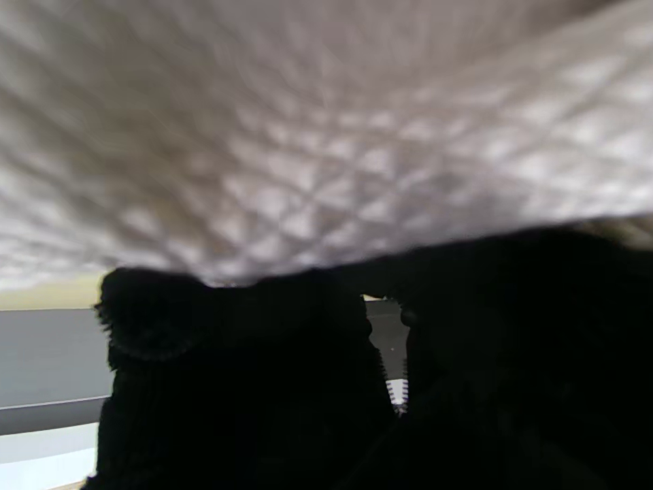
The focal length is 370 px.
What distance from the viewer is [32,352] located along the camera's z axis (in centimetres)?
43.4

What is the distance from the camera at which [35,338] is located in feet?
1.44

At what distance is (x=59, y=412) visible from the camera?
42.4 cm

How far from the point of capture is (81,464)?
15.82 inches

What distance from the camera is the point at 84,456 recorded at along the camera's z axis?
1.323 ft
